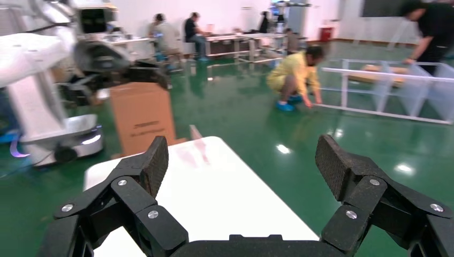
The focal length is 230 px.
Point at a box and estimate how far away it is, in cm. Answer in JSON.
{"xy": [139, 98], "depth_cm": 142.7}
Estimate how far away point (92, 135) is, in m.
1.629
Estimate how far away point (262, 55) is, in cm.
550.9
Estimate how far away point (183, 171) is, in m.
0.895
